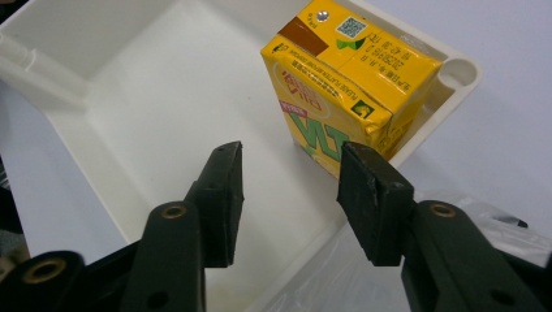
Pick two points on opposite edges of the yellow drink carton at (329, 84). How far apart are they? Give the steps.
True size ~ 7.2 cm
Edge pixels: (266, 46), (405, 130)
Size in the image = sqrt((405 - 266)**2 + (130 - 46)**2) = 162 px
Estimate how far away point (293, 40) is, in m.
0.123
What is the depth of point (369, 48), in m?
0.114
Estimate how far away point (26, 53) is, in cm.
23.5
